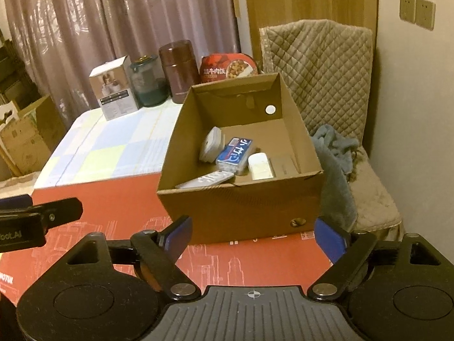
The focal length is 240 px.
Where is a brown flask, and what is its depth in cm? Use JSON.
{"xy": [177, 71], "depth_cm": 69.1}
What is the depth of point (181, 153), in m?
0.410
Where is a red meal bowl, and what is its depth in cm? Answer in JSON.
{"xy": [227, 68], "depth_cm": 71.7}
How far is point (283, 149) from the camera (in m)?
0.527
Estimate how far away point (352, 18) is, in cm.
72.9
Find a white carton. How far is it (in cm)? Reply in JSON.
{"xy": [112, 90], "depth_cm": 69.3}
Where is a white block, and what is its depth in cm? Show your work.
Location: (260, 166)
Edges: (248, 169), (270, 164)
Apparent size = √((270 - 248)² + (169 - 164)²) = 23 px
Physical size ≈ 4.3 cm
Depth = focal length × physical size / apparent size = 240 × 4.3 / 23 = 44.9 cm
